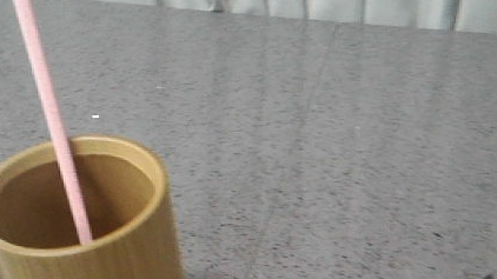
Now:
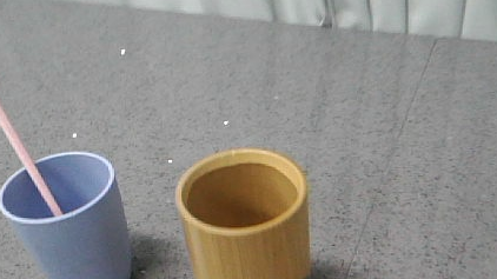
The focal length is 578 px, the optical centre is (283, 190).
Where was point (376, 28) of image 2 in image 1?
[272, 14]
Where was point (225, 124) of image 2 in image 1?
[95, 118]
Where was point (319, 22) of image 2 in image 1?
[209, 8]
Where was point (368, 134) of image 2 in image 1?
[265, 127]
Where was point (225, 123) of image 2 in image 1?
[95, 116]
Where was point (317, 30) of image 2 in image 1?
[207, 15]
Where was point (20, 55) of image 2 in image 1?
out of view
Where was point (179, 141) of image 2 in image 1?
[34, 141]
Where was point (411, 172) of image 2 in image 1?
[316, 168]
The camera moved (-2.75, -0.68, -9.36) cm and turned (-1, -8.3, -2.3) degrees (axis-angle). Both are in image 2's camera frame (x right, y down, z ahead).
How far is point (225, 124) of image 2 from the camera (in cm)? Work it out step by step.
Match in image 1: (95, 118)
Lens distortion: small
Corrected for the turn = (95, 118) rotated by (1, 8.3, 2.3) degrees = (187, 105)
Disparity in x = 187 - 225 = -38 px
Pixels from centre = 187 - 283 = -96 px
Depth = (focal length × move right - pixels from centre × move ahead) / disparity = (578 × (-2.75) - (-96) × (-9.36)) / (-38) = (-1589.5 - 898.56) / (-38) = -2488.06 / (-38) = 65.5 cm
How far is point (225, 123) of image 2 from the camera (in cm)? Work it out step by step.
Match in image 1: (95, 116)
Lens distortion: small
Corrected for the turn = (95, 116) rotated by (1, 8.3, 2.3) degrees = (187, 103)
Disparity in x = 187 - 225 = -38 px
Pixels from centre = 187 - 283 = -96 px
Depth = (focal length × move right - pixels from centre × move ahead) / disparity = (578 × (-2.75) - (-96) × (-9.36)) / (-38) = (-1589.5 - 898.56) / (-38) = -2488.06 / (-38) = 65.5 cm
